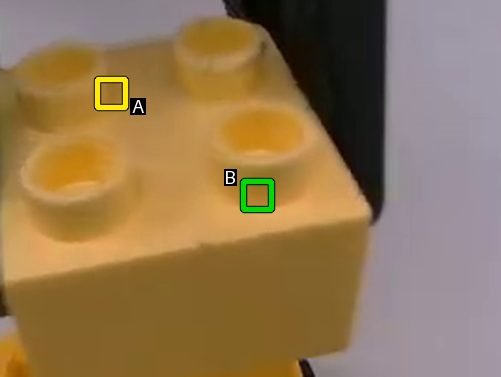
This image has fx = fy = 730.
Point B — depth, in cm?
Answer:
I'd estimate 6.5 cm.
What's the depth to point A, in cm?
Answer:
Somewhere near 7.9 cm.
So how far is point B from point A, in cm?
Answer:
About 2.3 cm.
